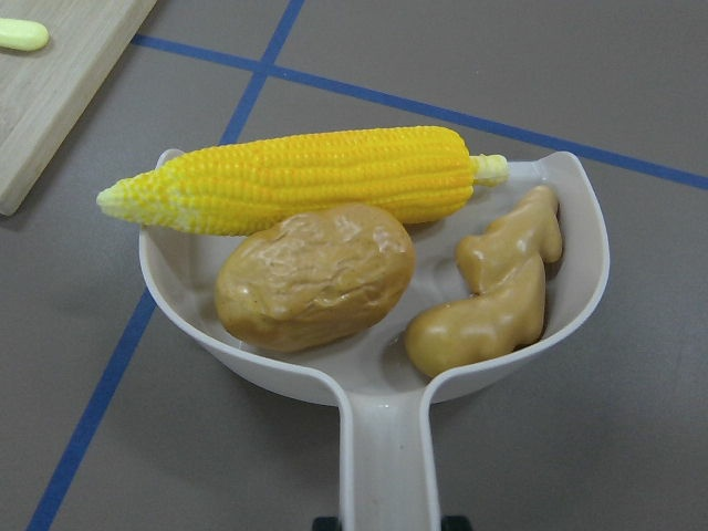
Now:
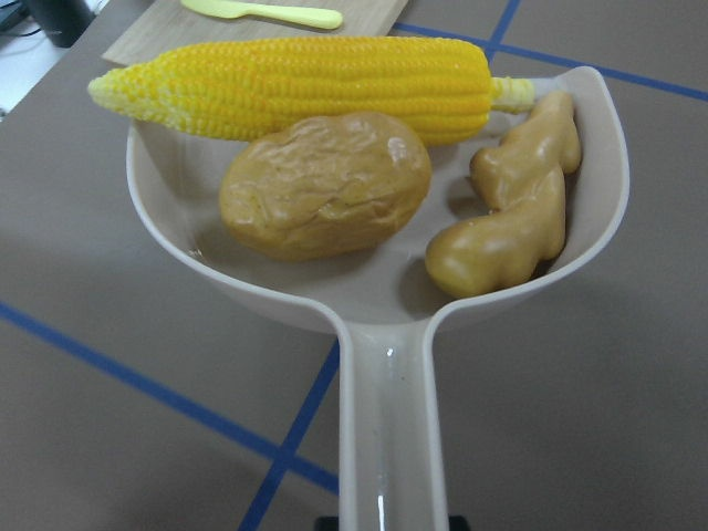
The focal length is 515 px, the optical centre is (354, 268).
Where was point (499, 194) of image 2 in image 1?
moved
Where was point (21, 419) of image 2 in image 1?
out of view
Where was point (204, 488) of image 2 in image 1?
out of view
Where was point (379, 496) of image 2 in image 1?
out of view
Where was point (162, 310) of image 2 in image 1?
out of view
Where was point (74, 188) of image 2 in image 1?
out of view
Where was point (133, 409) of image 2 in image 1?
out of view
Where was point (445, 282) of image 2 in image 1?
moved
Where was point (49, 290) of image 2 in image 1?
out of view
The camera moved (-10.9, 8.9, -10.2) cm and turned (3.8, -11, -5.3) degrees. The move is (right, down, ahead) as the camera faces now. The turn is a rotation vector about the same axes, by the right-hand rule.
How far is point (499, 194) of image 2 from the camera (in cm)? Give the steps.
Same point in image 1: it moved, so can't triangulate
Depth ~ 21.4 cm
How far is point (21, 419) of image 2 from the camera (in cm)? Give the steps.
Same point in image 1: out of view, so can't triangulate
Depth ~ 34.4 cm
